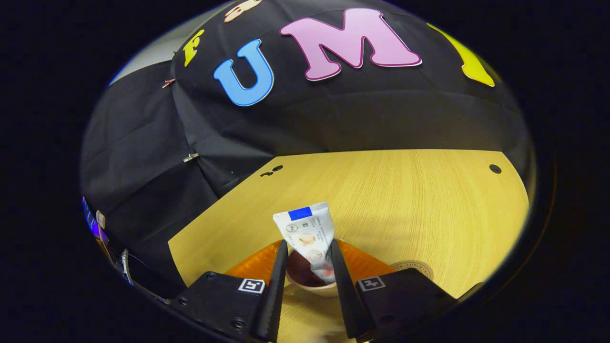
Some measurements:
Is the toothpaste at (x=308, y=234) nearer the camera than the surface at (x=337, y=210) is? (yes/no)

yes

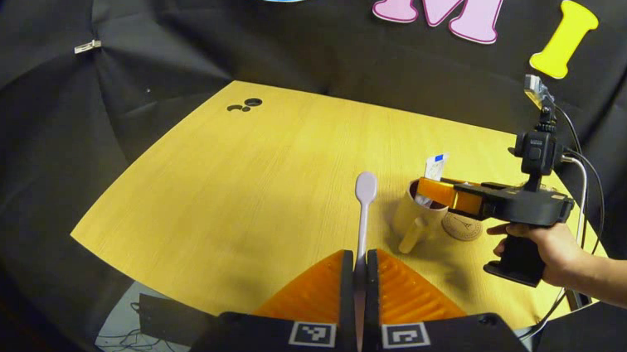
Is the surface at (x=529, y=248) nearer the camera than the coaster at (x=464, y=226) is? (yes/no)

yes

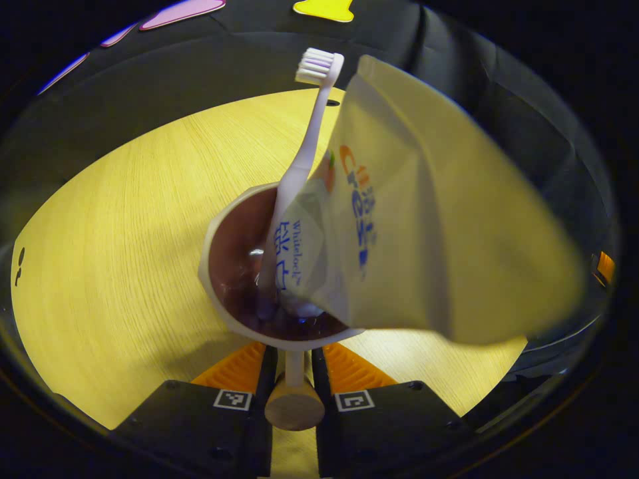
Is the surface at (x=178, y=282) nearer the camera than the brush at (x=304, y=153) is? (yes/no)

no

